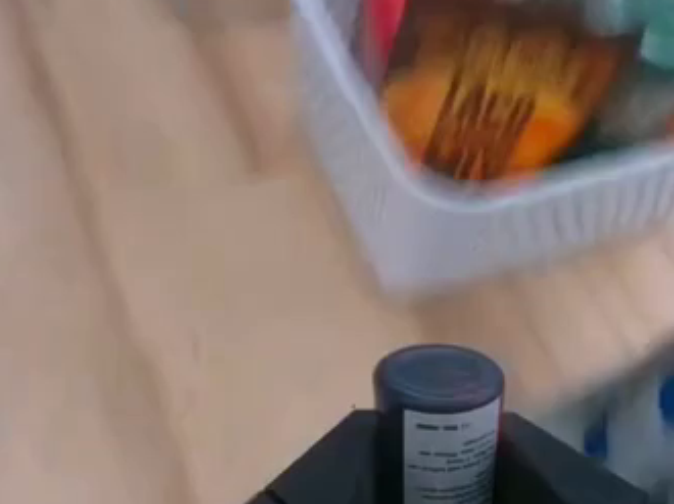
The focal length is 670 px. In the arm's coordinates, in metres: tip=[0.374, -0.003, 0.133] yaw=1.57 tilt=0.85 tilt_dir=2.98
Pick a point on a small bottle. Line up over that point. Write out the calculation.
Small bottle: pixel (438, 431)
Where the gripper would land: (446, 434)
Gap right in the image ~ -0.006 m
Gap up in the image ~ -0.006 m
Image right, in the arm's axes = (cos(yaw), sin(yaw)) = (cos(1.57), sin(1.57)) = (0.001, 1.000)
Image up, in the arm's axes = (-sin(yaw), cos(yaw)) = (-1.000, 0.001)
Move = gap right * image right + gap up * image up = -0.006 * (0.001, 1.000) + (-0.006) * (-1.000, 0.001) = (0.006, -0.006) m
Target = tip + move = (0.374, -0.003) + (0.006, -0.006) = (0.380, -0.009) m
Distance to move = sqrt(0.006**2 + (-0.006)**2) = 0.008 m
Lined up before moving (within 0.02 m)? 0.008 < 0.02, so yes
